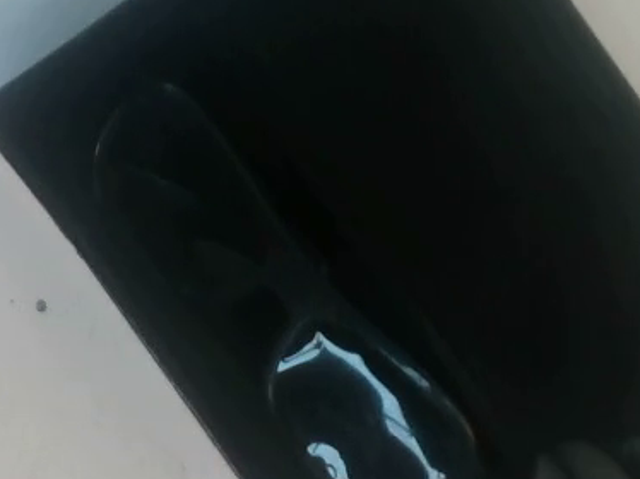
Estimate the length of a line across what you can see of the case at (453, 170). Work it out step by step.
Physical size ≈ 13.6 cm
Endpoints: (166, 374), (610, 60)
Size in pixels = √((610 − 166)² + (374 − 60)²) = 544 px
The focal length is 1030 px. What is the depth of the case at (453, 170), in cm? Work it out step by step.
Depth = focal length × physical size / size in pixels = 1030 × 13.6 / 544 = 25.8 cm
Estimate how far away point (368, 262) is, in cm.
26.5
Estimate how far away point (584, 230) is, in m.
0.259
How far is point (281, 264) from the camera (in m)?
0.267
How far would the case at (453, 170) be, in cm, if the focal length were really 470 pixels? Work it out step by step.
Depth = focal length × physical size / size in pixels = 470 × 13.6 / 544 = 11.8 cm
